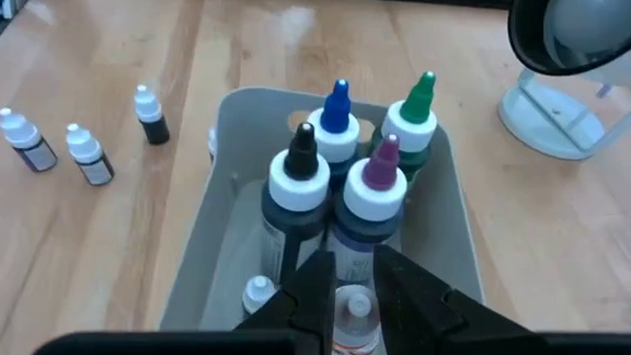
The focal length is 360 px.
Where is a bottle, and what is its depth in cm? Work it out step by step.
Pixel: (29, 145)
Edges: (13, 148), (36, 130)
Apparent size = sqrt((36 - 13)**2 + (148 - 130)**2) = 29 px
Real size ~ 1.9 cm
Distance from the camera = focal length * real size / apparent size = 360 * 1.9 / 29 = 23.6 cm
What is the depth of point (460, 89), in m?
0.386
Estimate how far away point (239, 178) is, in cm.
25.7
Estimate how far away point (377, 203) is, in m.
0.153
